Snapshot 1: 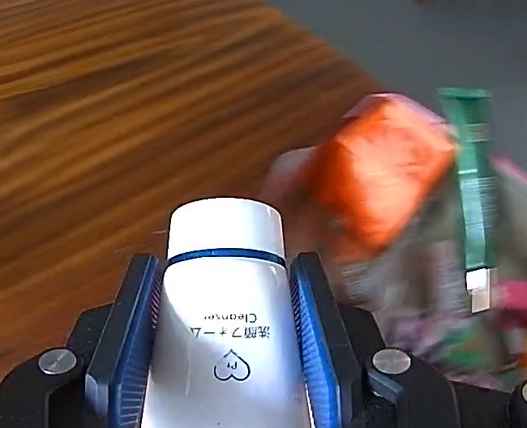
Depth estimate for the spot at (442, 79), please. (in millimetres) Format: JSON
{"estimate_mm": 1853}

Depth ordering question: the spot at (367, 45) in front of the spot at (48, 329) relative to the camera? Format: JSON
{"estimate": false}

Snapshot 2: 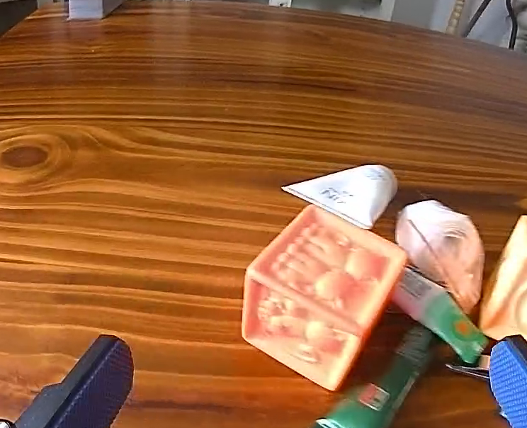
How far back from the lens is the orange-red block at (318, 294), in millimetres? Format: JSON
{"estimate_mm": 167}

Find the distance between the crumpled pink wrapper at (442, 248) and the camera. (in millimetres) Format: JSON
{"estimate_mm": 206}

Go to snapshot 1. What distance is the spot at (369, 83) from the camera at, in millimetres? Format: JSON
{"estimate_mm": 366}

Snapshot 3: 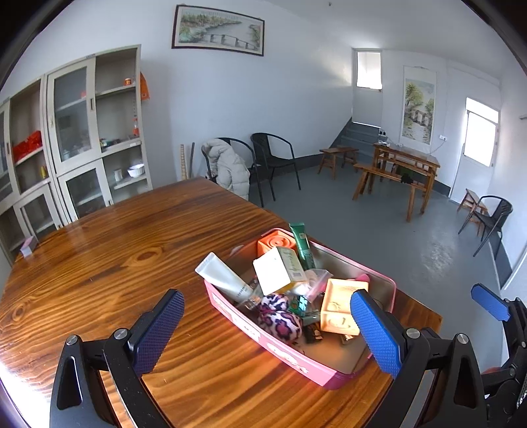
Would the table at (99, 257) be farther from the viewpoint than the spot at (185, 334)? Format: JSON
{"estimate": true}

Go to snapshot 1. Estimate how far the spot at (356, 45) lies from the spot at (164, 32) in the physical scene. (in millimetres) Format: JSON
{"estimate_mm": 1651}

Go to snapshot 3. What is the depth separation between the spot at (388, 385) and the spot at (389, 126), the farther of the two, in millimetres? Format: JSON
{"estimate_mm": 3073}

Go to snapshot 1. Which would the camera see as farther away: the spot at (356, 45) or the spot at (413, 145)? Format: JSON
{"estimate": "spot at (356, 45)"}

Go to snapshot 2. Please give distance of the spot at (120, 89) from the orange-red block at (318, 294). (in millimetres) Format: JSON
{"estimate_mm": 307}

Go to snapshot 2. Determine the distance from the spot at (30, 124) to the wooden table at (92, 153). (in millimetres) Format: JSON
{"estimate_mm": 83}

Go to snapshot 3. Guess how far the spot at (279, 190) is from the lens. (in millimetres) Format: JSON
{"estimate_mm": 2583}

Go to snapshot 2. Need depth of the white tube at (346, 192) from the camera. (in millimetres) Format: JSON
{"estimate_mm": 219}

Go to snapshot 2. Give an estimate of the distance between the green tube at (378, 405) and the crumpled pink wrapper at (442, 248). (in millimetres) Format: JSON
{"estimate_mm": 85}

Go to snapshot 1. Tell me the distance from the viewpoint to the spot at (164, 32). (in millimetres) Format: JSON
{"estimate_mm": 353}

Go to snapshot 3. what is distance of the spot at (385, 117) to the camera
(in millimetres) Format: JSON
{"estimate_mm": 3228}

